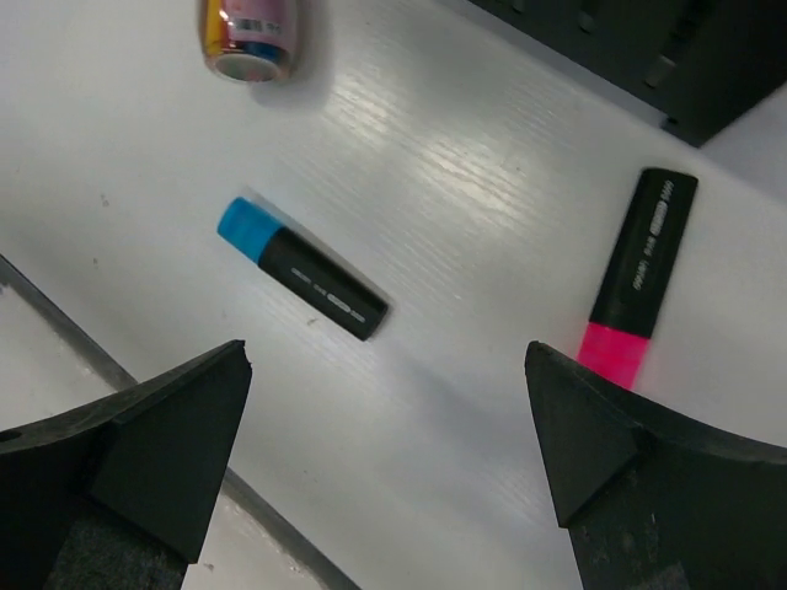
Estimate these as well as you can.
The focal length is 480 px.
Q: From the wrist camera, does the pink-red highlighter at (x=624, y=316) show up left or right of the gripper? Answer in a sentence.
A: With the gripper as reference, the pink-red highlighter sits to the right.
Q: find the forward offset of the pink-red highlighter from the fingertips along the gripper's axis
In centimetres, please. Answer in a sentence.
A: Looking down the gripper's axis, the fingertips are behind the pink-red highlighter by 4.7 centimeters.
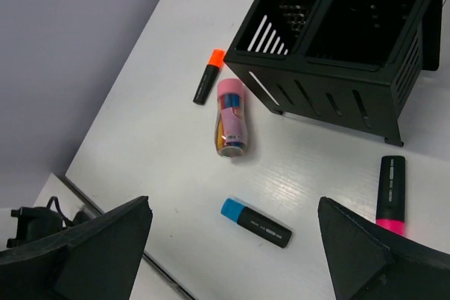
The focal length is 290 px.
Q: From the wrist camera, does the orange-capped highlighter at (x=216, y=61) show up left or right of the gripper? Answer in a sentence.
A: With the gripper as reference, the orange-capped highlighter at (x=216, y=61) sits to the left.
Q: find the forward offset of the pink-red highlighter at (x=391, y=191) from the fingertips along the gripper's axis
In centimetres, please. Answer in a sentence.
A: Looking down the gripper's axis, the fingertips are behind the pink-red highlighter at (x=391, y=191) by 9.7 centimeters.
